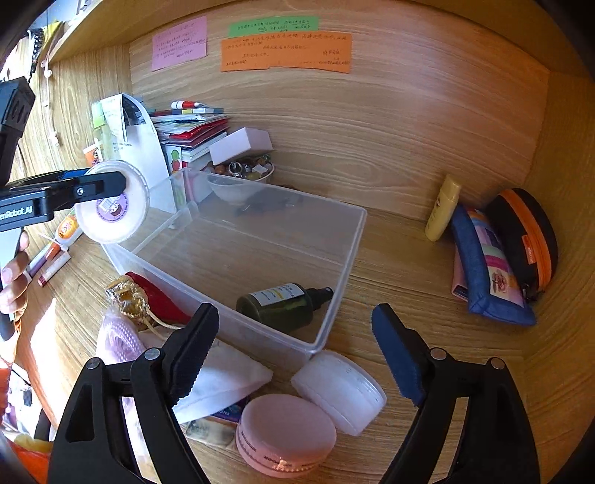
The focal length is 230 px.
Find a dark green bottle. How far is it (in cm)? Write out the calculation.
Location: (282, 303)
Edge pixels: (281, 285), (293, 331)
Apparent size = √((293 − 281)² + (331 − 285)²) = 48 px
Actual size ≈ 3.9 cm
Distance = focal length × actual size / apparent size = 230 × 3.9 / 48 = 18.7 cm
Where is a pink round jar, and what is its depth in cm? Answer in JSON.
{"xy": [286, 432], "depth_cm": 10.1}
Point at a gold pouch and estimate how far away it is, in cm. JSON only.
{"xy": [126, 294], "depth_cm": 13.8}
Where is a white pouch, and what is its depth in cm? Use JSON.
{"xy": [223, 379], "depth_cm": 13.2}
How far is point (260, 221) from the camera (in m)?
0.306
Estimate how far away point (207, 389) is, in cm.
12.3
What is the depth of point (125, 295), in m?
0.137
